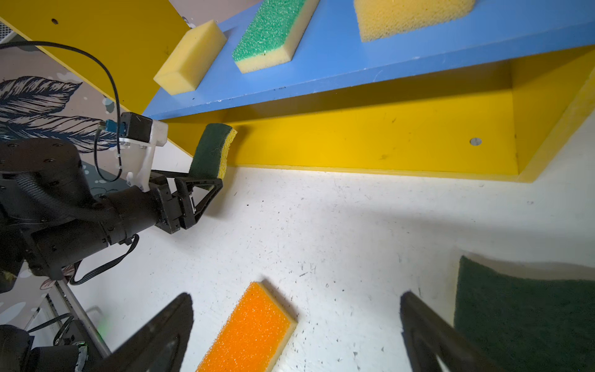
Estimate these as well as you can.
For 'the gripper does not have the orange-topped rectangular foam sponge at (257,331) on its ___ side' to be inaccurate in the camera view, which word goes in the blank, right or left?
left
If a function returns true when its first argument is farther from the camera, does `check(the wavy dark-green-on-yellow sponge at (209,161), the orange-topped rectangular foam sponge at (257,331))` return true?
yes
